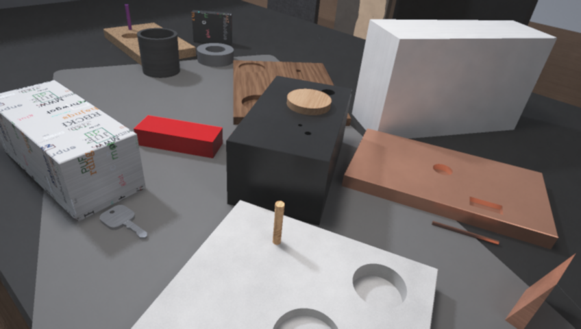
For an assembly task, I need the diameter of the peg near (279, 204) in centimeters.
0.6 cm.

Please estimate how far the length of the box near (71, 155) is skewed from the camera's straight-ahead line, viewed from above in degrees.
54°.

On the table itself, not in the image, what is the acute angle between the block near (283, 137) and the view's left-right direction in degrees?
76°.

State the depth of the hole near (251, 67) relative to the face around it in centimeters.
0.3 cm.

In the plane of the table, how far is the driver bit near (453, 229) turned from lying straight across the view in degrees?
22°.

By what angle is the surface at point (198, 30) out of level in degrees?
90°.

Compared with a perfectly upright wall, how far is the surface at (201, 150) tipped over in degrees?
0°.

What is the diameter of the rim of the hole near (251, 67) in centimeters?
4.1 cm.

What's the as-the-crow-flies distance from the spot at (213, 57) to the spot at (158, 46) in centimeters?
9.3 cm.

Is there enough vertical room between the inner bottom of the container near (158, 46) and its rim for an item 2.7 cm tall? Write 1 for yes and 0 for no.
1

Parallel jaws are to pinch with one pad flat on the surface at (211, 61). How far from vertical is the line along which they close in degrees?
90°.

